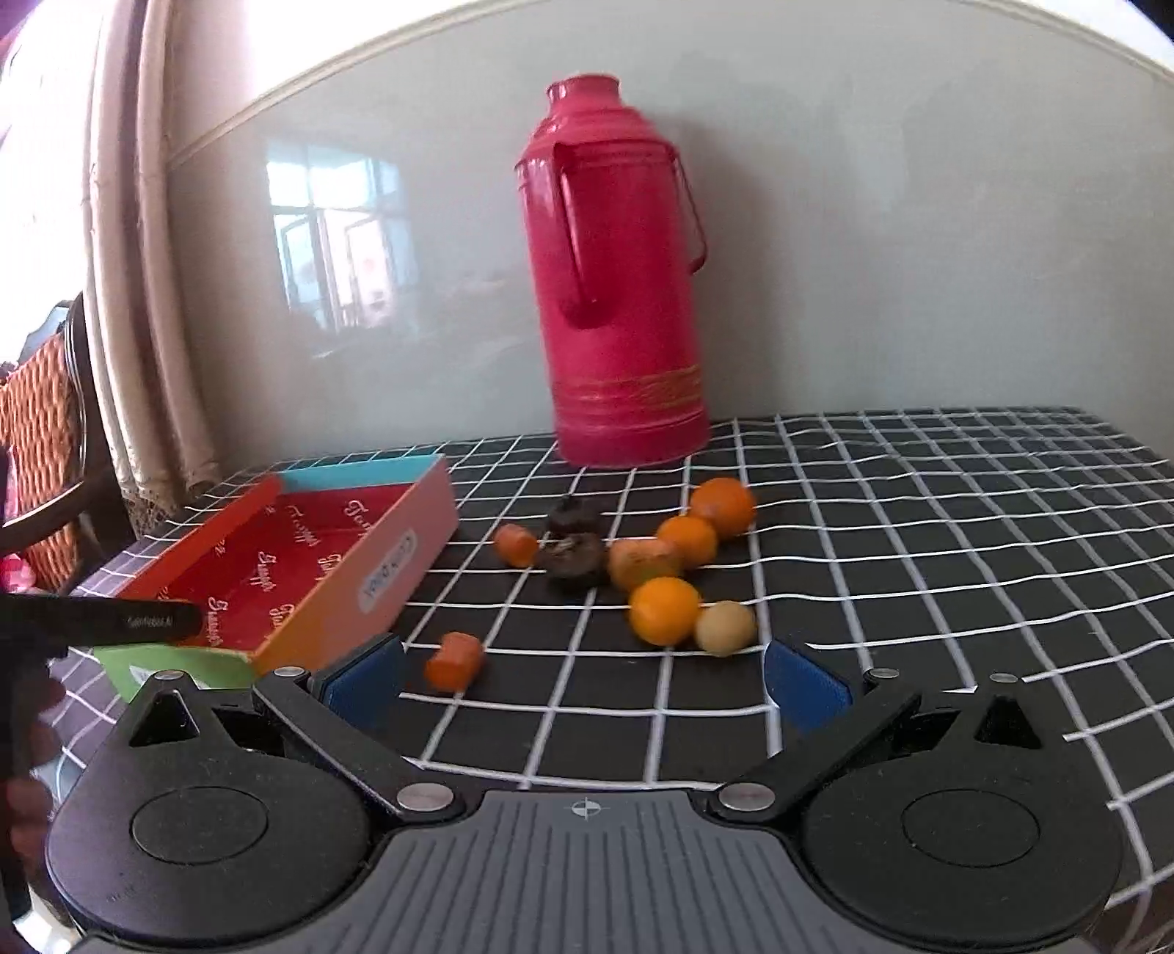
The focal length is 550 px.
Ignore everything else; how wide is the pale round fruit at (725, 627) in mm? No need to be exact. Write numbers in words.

twenty-eight millimetres

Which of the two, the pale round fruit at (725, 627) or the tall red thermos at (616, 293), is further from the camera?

the tall red thermos

